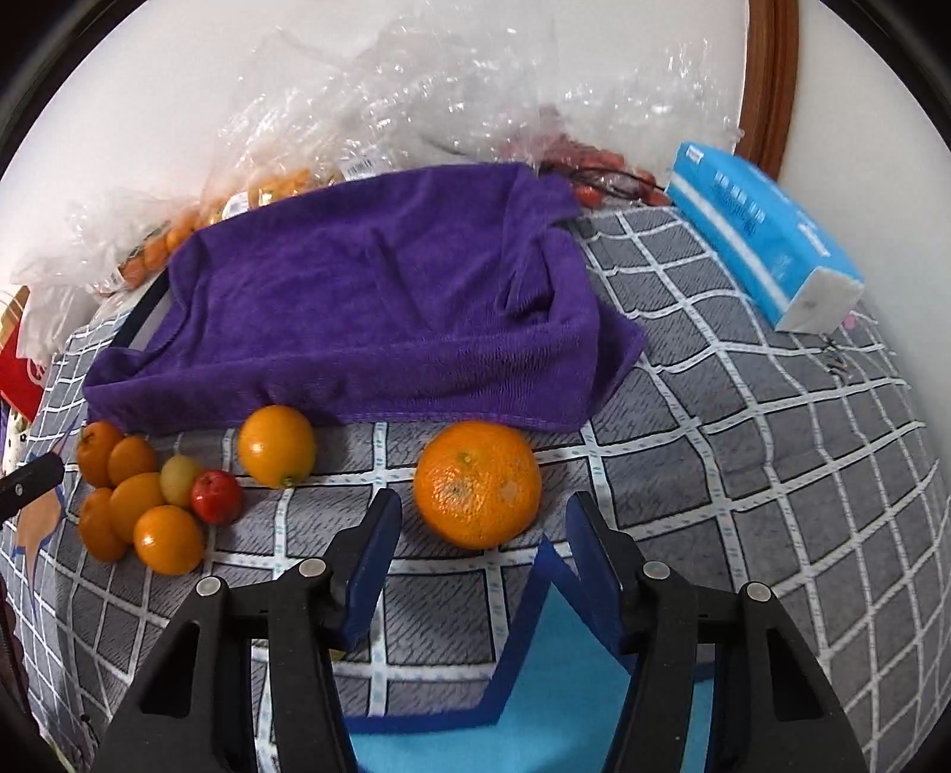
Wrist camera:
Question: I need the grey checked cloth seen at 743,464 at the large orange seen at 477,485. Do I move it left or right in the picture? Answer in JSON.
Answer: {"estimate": "left"}

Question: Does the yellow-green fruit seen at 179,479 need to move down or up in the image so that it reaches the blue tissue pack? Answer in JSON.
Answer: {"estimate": "up"}

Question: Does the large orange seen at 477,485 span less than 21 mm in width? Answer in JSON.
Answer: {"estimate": false}

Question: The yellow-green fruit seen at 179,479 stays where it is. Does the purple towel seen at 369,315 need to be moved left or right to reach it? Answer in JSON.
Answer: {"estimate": "left"}

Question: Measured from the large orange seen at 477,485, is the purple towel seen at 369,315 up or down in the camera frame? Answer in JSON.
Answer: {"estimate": "up"}

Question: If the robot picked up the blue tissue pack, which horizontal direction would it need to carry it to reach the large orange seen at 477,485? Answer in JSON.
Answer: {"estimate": "left"}

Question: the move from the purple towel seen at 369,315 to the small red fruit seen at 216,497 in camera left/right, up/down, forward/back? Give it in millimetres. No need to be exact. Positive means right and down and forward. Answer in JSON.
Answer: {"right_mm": -49, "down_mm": 87, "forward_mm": -69}

